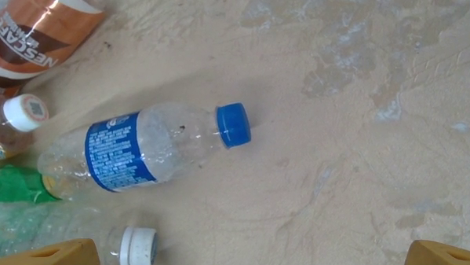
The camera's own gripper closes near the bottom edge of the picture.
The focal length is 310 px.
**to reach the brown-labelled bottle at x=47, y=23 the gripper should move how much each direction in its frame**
left 6.7 in, up 1.8 in, forward 7.8 in

